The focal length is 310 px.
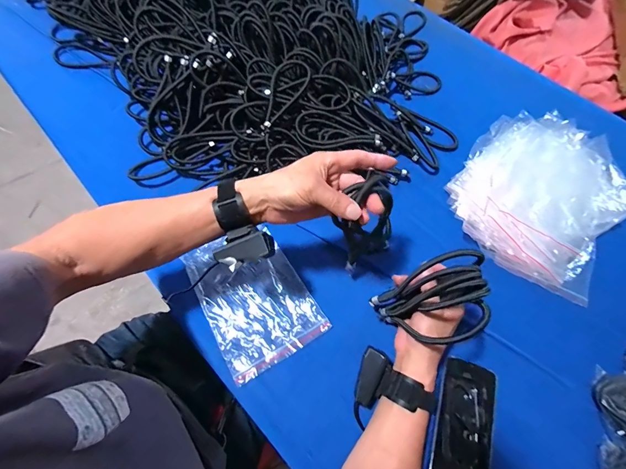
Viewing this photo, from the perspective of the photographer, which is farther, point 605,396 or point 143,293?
point 143,293

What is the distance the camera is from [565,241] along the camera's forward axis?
530 millimetres

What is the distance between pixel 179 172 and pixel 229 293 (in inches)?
10.22

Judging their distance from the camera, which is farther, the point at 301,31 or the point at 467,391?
the point at 301,31

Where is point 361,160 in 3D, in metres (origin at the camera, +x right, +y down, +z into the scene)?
(0.057, -0.086, 0.366)

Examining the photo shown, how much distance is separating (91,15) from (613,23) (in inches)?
69.69

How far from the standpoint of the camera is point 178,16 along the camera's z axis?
24.30 inches

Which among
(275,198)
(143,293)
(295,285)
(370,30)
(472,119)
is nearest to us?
(275,198)

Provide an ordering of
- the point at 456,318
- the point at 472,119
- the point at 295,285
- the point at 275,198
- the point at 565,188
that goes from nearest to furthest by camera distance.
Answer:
the point at 275,198
the point at 456,318
the point at 295,285
the point at 565,188
the point at 472,119

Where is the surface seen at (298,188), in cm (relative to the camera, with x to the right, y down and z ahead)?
(-1.6, -5.0, 34.2)

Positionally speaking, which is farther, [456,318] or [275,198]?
[456,318]

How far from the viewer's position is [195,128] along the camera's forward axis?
60.1 cm

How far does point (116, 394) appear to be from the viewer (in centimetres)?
30.2

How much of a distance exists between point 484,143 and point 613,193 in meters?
0.236

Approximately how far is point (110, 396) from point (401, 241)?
18.14 inches

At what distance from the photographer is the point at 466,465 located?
0.386 meters

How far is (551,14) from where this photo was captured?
47.44 inches

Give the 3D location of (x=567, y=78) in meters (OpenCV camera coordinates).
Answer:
(0.878, -0.539, 1.086)

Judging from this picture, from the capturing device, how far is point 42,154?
5.753ft

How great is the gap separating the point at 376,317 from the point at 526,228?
30.2 centimetres

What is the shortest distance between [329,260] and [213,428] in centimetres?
31.7

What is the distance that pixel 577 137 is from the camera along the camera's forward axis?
617 millimetres

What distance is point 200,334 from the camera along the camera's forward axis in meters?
0.473
